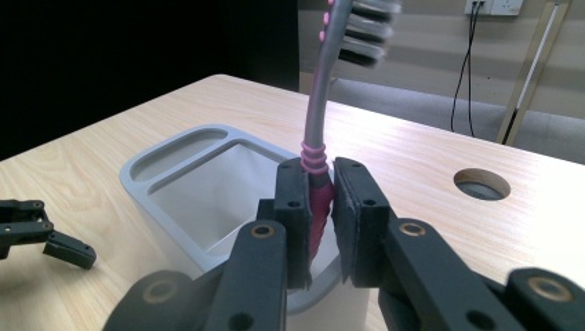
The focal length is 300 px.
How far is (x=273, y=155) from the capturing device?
0.599 feet

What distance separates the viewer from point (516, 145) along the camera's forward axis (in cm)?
133.2

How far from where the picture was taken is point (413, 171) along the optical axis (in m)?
0.33

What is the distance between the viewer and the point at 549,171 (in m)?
0.30

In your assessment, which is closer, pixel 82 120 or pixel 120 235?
pixel 120 235

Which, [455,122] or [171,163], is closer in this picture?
[171,163]

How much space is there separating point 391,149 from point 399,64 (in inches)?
49.39

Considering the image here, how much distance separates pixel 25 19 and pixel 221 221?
897 mm

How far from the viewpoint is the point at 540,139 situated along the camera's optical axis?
134.9 cm

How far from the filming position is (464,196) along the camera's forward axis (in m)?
0.29

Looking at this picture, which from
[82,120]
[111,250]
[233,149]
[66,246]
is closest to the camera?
[233,149]

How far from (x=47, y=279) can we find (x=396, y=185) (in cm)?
33.6

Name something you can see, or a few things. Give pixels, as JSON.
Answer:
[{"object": "pink-handled toothbrush", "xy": [315, 122]}]

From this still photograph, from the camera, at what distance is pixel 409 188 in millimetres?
305

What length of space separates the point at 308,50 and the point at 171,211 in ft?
5.71

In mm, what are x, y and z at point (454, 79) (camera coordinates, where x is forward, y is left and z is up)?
(1329, -724, 382)

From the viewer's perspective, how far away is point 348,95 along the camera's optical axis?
5.923 ft

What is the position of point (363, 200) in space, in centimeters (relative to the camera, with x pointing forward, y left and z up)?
(7.7, -1.8, -0.9)
